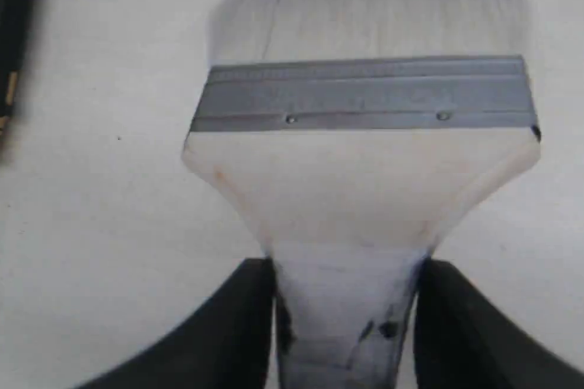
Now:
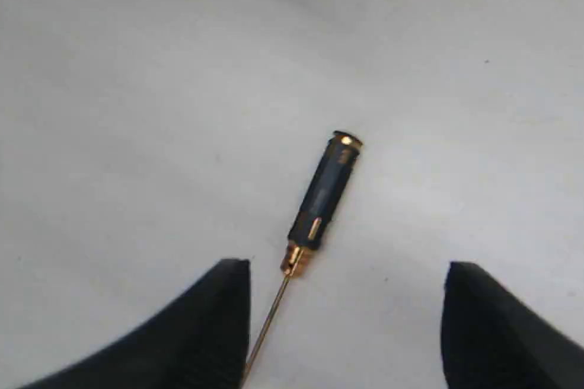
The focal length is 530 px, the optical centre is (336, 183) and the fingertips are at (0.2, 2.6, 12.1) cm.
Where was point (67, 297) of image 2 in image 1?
out of view
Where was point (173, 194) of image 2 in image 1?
out of view
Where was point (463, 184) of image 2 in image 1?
out of view
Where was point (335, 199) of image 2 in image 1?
[12, 36]
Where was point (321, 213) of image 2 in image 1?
out of view
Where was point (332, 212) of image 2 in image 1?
[19, 57]
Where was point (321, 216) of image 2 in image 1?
out of view
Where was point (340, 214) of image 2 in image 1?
[39, 64]
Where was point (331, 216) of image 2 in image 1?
[20, 64]
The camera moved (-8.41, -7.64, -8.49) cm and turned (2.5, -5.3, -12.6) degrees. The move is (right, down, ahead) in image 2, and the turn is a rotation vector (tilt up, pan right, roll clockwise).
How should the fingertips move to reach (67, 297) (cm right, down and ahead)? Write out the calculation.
In image 1: out of view, so can't triangulate
Depth ≈ 31.7 cm
Right of the camera = (x - centre x) × depth / focal length = (67 - 336) × 31.7 / 530 = -16.1 cm
Down from the camera = (y - centre y) × depth / focal length = (297 - 183) × 31.7 / 530 = 6.8 cm
Offset = (right, down, depth) - fingertips = (-16.1, 6.8, 31.7) - (0.2, 2.6, 12.1) = (-16.3, 4.2, 19.6) cm
Between the fingers? no
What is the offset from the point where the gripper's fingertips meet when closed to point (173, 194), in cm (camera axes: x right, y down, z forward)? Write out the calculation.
In image 1: out of view, so can't triangulate
Depth ≈ 31.4 cm
Right of the camera = (x - centre x) × depth / focal length = (173 - 336) × 31.4 / 530 = -9.7 cm
Down from the camera = (y - centre y) × depth / focal length = (194 - 183) × 31.4 / 530 = 0.7 cm
Offset = (right, down, depth) - fingertips = (-9.7, 0.7, 31.4) - (0.2, 2.6, 12.1) = (-9.9, -1.9, 19.3) cm
Between the fingers? no
